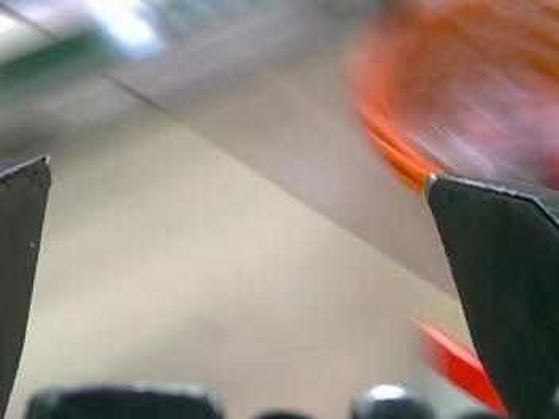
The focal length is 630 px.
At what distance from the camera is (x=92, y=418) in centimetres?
4.9

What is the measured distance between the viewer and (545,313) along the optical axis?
8.1 centimetres

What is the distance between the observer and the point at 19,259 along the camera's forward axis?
0.280 feet

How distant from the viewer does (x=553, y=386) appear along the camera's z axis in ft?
0.263

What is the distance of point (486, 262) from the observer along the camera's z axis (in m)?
0.094

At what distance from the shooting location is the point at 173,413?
51mm

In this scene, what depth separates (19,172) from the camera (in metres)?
0.086

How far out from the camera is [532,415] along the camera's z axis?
3.33 inches

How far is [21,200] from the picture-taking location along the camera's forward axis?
0.284 feet
